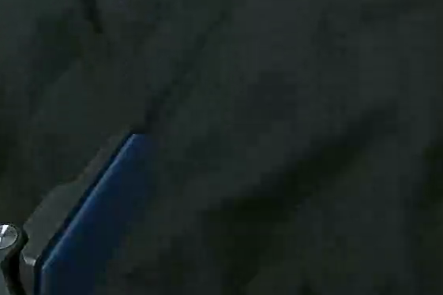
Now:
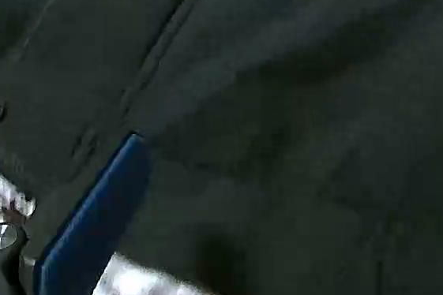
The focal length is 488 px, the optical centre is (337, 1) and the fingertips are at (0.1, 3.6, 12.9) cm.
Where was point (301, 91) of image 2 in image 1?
[267, 226]
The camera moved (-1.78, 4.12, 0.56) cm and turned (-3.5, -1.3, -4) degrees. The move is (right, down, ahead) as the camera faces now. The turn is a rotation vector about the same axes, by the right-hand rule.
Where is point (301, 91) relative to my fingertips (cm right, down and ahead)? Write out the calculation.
In image 1: (267, 226)
Lens distortion: too large to triangulate
Depth by eye ≈ 17.7 cm
Right of the camera = (x − centre x) × depth ÷ focal length = (301 − 337) × 17.7 ÷ 488 = -1.3 cm
Down from the camera = (y − centre y) × depth ÷ focal length = (91 − 1) × 17.7 ÷ 488 = 3.3 cm
From the fingertips = (right, down, depth) − fingertips = (-1.3, 3.3, 17.7) − (0.1, 3.6, 12.9) = (-1.4, -0.3, 4.8) cm
Is that point where the fingertips would close? no
